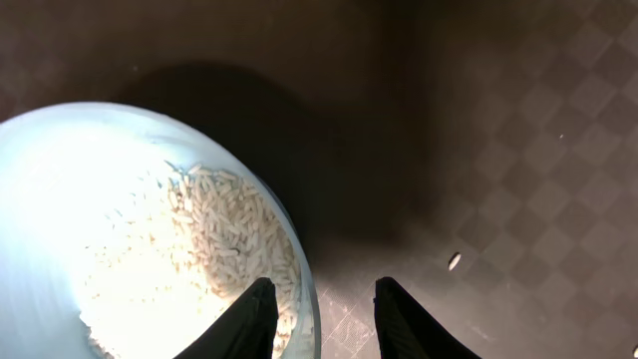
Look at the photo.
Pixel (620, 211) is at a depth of 11.7 centimeters.
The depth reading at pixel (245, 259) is 11.8 centimeters.
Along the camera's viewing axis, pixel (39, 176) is 10.5 centimeters out.
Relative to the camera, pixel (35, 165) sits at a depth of 10.1 centimeters.
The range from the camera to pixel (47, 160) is 10.2 centimeters.
